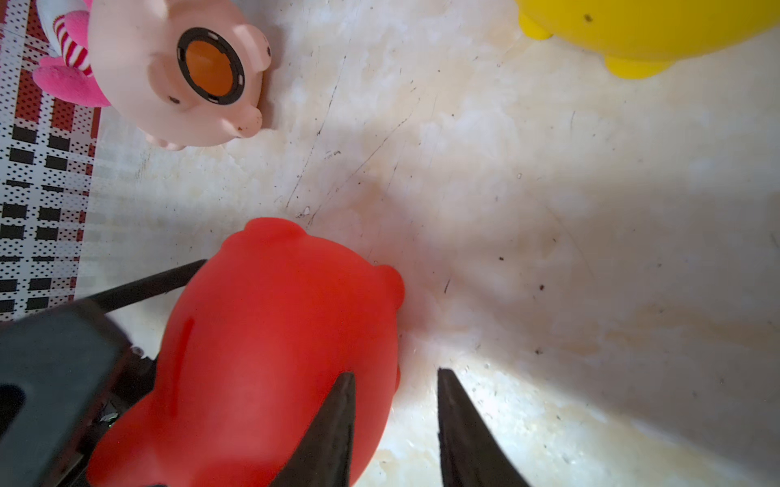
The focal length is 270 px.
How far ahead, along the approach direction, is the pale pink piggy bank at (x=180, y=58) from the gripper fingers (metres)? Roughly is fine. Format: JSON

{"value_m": 0.14}

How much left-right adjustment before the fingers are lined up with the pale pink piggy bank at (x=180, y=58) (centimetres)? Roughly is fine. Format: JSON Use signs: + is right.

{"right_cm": -14}

